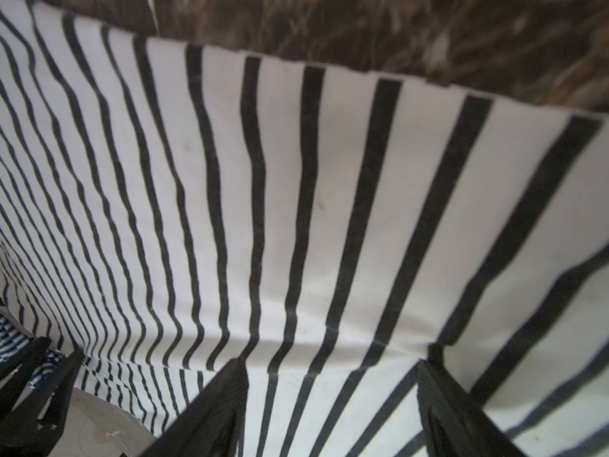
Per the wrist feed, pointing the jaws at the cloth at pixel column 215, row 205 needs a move up.
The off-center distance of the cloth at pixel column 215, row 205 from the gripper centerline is 0.047 meters to the left.
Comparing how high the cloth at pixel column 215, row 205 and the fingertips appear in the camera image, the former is higher.
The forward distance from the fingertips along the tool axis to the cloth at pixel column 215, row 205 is 0.031 meters.
